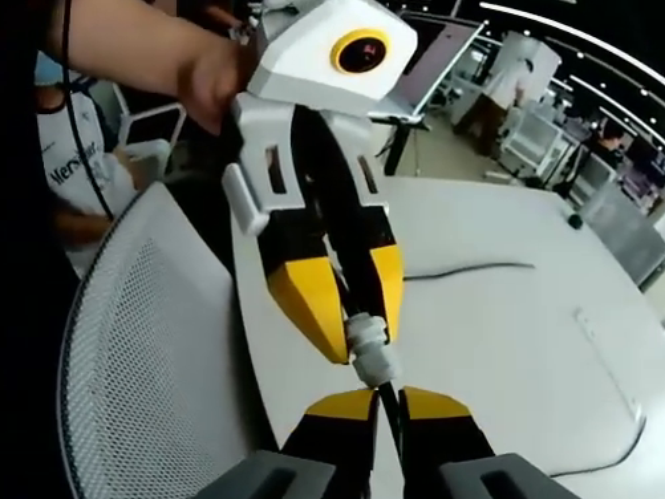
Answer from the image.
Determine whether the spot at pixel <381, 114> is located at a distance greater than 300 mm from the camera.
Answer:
Yes
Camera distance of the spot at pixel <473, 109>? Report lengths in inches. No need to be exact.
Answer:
Estimated at 116 in.
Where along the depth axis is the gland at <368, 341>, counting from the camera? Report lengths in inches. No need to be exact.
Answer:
Estimated at 4 in.
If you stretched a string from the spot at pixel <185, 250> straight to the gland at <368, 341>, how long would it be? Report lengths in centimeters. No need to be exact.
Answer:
Looks like 23 cm.
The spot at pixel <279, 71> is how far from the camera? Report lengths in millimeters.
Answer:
Maybe 103 mm.
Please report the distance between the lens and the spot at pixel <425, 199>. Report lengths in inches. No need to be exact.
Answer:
Maybe 22 in.
